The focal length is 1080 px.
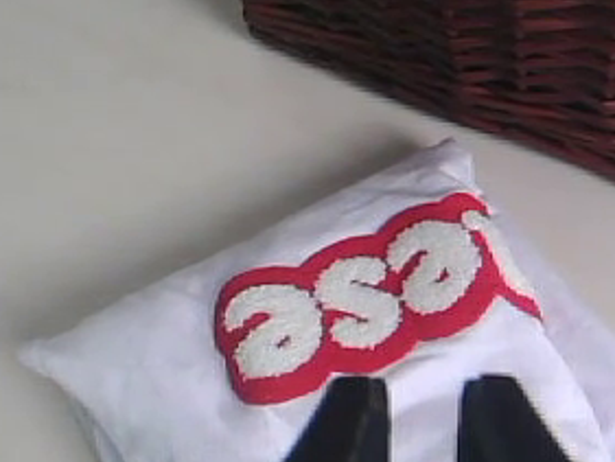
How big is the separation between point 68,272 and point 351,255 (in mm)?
164

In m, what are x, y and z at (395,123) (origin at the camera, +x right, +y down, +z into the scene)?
(0.047, -0.057, 0.574)

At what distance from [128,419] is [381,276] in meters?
0.120

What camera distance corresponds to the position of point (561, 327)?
0.489 meters

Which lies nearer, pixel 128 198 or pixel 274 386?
pixel 274 386

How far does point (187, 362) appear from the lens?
1.531 feet

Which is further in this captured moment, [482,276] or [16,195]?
[16,195]

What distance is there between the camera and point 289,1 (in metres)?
0.564

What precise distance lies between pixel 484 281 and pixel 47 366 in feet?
0.628

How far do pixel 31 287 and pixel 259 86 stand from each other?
161mm

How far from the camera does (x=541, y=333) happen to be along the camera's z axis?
1.550 feet

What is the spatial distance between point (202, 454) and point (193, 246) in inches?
5.47

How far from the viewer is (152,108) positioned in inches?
24.18

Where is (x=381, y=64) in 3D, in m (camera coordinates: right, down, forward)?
(0.039, -0.087, 0.558)

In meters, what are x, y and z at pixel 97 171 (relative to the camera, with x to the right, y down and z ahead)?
(-0.113, -0.033, 0.598)

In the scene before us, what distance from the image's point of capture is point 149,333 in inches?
18.88

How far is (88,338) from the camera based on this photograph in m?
0.486

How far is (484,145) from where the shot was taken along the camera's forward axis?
55.5cm

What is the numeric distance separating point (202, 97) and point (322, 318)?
7.86 inches

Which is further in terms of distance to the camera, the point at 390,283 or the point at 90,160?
the point at 90,160

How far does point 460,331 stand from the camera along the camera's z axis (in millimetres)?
452
